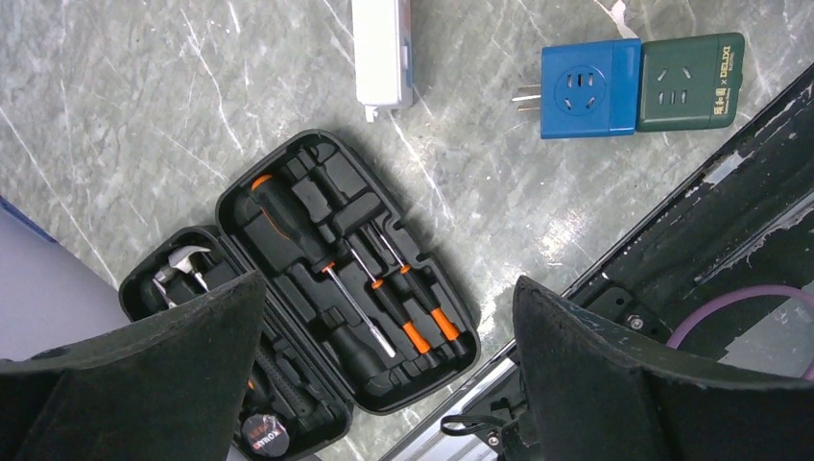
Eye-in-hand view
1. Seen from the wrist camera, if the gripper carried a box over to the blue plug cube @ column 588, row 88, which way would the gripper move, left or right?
right
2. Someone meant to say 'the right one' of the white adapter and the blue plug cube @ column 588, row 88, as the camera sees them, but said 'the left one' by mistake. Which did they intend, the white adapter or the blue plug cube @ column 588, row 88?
the blue plug cube
